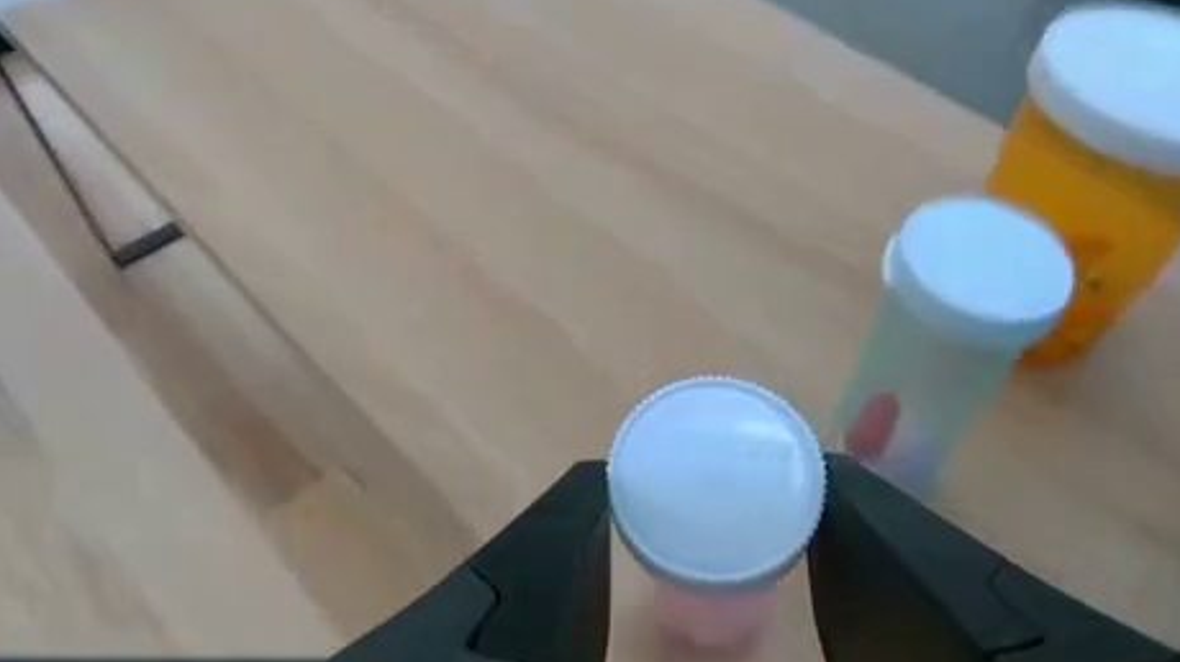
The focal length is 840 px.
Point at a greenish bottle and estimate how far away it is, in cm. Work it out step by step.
Location: (960, 324)
Endpoints: (884, 296), (1006, 381)
Size in pixels = √((1006 - 884)² + (381 - 296)²) = 149 px
Real size ≈ 2.4 cm
Depth = focal length · real size / size in pixels = 840 · 2.4 / 149 = 13.5 cm
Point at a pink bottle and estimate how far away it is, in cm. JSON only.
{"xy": [714, 504], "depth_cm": 9.6}
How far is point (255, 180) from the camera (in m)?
0.218
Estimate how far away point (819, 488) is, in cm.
9.4
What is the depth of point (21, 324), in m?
0.369
